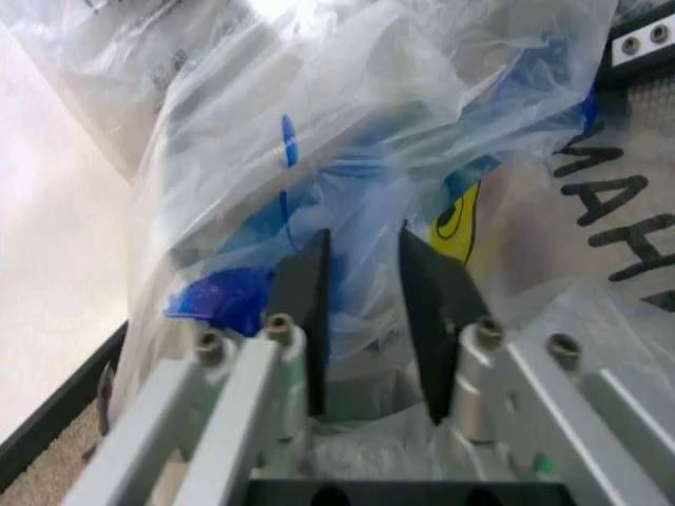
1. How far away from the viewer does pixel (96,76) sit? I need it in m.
Estimated at 0.275 m.
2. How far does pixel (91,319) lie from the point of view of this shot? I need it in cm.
Roughly 43.6 cm.
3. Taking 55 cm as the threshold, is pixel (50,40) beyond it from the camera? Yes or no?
no
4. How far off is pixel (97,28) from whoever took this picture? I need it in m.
Maybe 0.267 m.
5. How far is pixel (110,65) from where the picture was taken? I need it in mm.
Pixel (110,65) sits about 279 mm away.
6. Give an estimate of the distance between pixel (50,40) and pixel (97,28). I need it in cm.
It comes to 3.2 cm.
